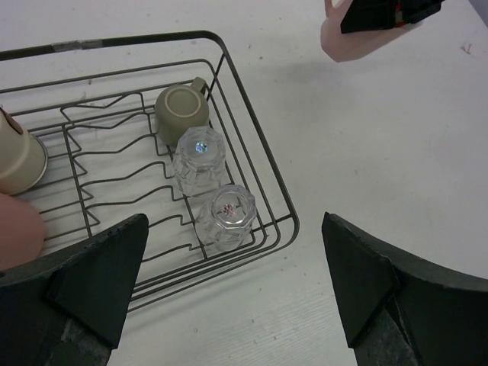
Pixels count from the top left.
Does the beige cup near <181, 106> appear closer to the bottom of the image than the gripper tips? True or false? False.
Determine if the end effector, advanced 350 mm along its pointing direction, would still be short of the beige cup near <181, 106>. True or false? false
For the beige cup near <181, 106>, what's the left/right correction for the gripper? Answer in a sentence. Relative to the jaws, the side-to-side position of the beige cup near <181, 106> is 6.4 cm to the left.
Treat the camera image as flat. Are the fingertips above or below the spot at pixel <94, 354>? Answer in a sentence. In the camera image, the fingertips are above the spot at pixel <94, 354>.
